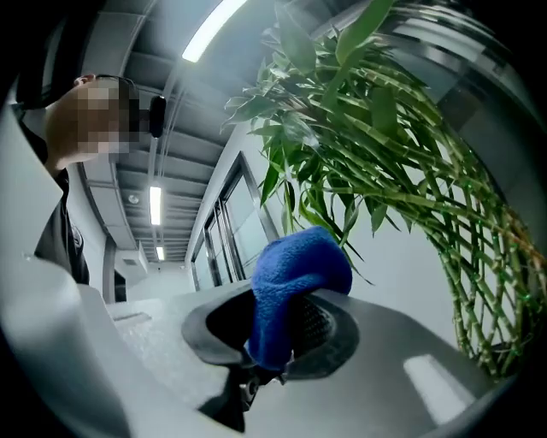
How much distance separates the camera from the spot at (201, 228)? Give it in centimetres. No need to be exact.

271 centimetres

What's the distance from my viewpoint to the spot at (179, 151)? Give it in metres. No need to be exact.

1.77 metres

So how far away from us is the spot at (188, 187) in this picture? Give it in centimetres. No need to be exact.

244 centimetres

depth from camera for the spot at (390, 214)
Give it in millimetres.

478 millimetres

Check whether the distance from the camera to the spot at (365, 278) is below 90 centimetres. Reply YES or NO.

YES

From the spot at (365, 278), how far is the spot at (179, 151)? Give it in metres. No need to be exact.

2.82 metres

